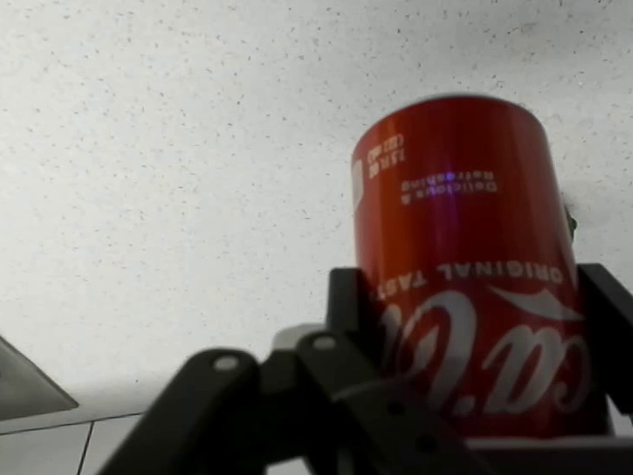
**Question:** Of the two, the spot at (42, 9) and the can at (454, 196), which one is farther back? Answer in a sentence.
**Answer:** The spot at (42, 9) is further.

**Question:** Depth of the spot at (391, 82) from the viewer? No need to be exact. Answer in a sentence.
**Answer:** It's about 16 inches away.

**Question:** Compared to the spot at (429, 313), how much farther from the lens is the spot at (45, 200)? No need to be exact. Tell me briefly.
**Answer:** About 15 inches.

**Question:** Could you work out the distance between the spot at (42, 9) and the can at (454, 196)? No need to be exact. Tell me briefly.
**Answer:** Looks like 13 inches.

